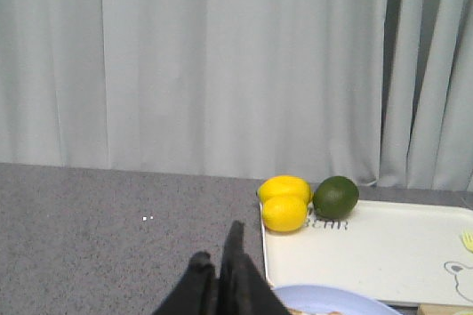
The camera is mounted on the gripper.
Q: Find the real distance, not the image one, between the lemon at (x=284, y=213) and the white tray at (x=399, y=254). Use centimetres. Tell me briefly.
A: Somewhere around 17.5 centimeters.
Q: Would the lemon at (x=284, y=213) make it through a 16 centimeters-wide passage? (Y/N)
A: Y
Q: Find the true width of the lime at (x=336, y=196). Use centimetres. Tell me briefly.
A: Something like 6.2 centimeters.
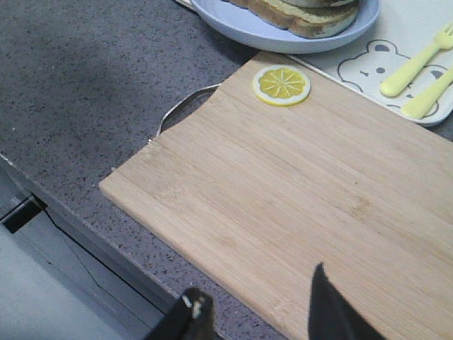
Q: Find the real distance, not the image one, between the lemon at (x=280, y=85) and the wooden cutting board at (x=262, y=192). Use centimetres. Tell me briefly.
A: Somewhere around 13.0 centimeters.
